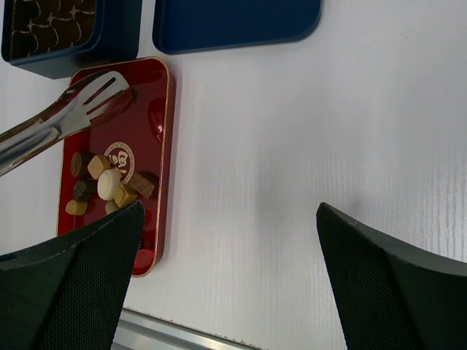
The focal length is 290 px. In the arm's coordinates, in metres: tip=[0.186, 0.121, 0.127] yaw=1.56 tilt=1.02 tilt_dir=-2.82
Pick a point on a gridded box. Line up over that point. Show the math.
Gridded box: at (117, 30)
Going straight down, the gripper lands at: (292, 203)
Gap right in the image ≈ -0.184 m
Gap up in the image ≈ 0.186 m
Image right, in the arm's axes = (cos(yaw), sin(yaw)) = (cos(1.56), sin(1.56)) = (0.011, 1.000)
Image up, in the arm's axes = (-sin(yaw), cos(yaw)) = (-1.000, 0.011)
Move = gap right × image right + gap up × image up = -0.184 × (0.011, 1.000) + 0.186 × (-1.000, 0.011) = (-0.188, -0.182) m
Target = tip + move = (0.186, 0.121) + (-0.188, -0.182) = (-0.002, -0.061) m
Distance to move = √((-0.188)² + (-0.182)²) = 0.262 m
Lined up to begin with (within 0.02 m)? 0.262 ≥ 0.02, so no
